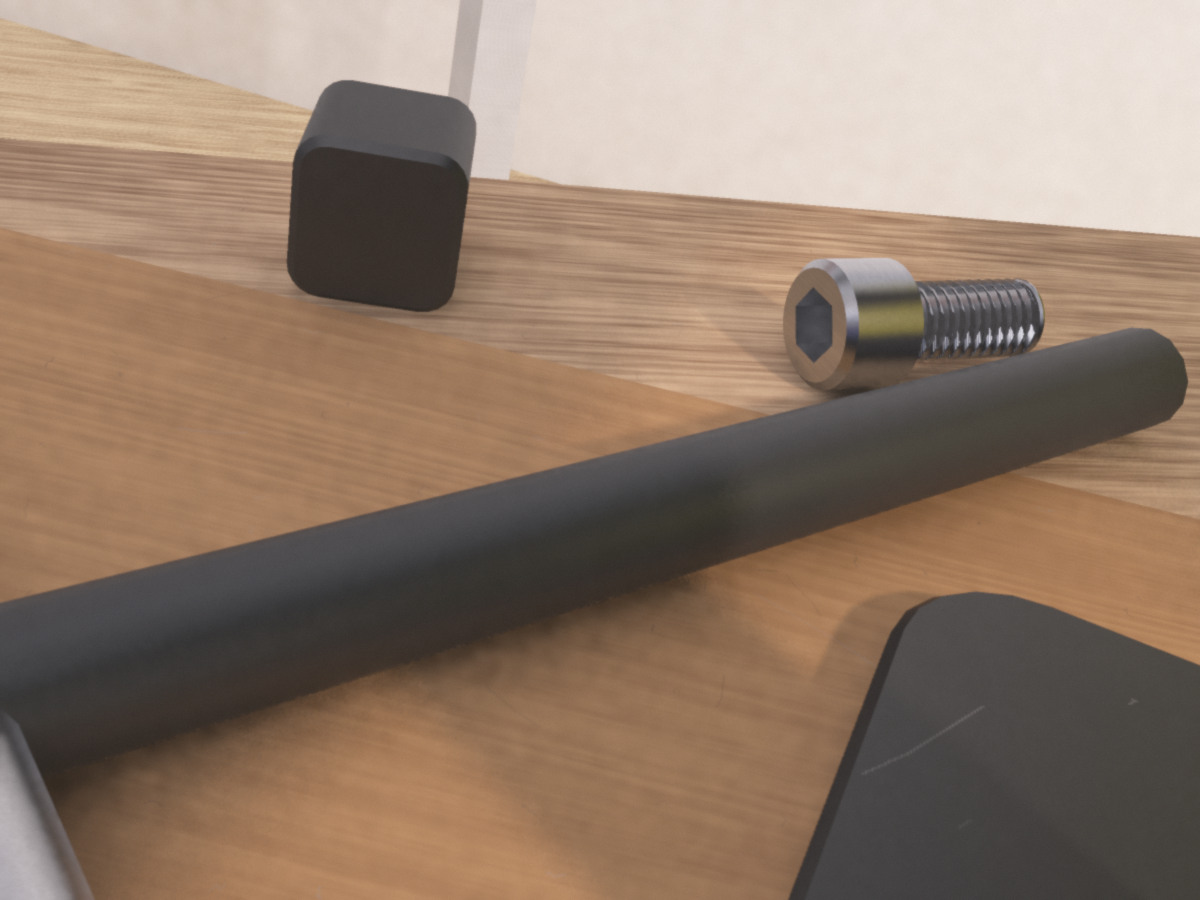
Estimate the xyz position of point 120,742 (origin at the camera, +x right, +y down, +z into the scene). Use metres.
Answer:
(-0.066, 0.040, 0.184)

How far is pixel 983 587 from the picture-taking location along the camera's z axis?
0.269 m

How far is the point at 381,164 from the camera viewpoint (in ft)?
0.974

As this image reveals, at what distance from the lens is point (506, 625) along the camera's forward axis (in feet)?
0.722

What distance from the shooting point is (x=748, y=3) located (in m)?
2.338

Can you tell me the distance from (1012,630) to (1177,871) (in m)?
0.053

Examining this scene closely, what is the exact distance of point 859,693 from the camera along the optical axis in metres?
0.236

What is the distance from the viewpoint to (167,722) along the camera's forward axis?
0.187 metres

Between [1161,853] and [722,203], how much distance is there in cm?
25.1

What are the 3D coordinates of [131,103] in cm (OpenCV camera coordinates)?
(-88.5, -65.5, 254.7)

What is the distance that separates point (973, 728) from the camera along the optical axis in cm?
21.9

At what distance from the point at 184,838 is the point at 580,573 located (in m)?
0.074

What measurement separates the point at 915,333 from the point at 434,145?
0.386ft

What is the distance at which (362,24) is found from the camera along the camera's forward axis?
8.406 feet

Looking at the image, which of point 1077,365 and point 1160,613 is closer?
point 1160,613

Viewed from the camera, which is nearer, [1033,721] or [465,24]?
[1033,721]

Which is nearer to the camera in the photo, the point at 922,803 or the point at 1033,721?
the point at 922,803

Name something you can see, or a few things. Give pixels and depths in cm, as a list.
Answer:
- plug (380, 196): 30.1 cm
